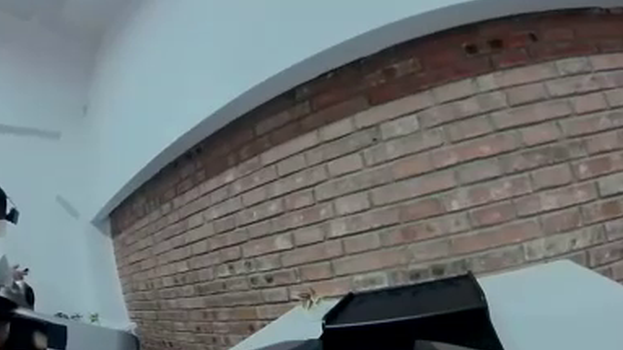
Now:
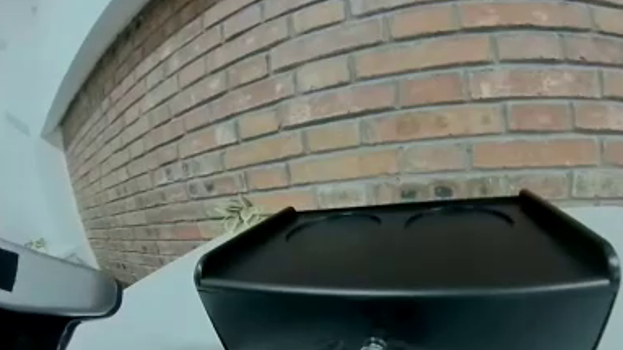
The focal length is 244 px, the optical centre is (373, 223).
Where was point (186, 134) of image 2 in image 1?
[249, 240]
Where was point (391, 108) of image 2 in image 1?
[397, 223]
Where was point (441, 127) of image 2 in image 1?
[430, 232]
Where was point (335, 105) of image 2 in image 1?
[362, 223]
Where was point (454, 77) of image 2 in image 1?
[434, 200]
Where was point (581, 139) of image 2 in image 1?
[524, 222]
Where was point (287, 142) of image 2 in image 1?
[330, 248]
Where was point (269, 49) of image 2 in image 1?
[313, 186]
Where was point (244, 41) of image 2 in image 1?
[295, 179]
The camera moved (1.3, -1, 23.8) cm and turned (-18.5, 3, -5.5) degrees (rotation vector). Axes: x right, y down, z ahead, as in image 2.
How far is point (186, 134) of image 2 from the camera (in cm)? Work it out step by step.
In image 1: (249, 240)
Lens distortion: too large to triangulate
Estimated depth: about 52.7 cm
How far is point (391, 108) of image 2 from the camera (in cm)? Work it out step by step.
In image 1: (397, 223)
Lens distortion: too large to triangulate
Estimated depth: about 39.6 cm
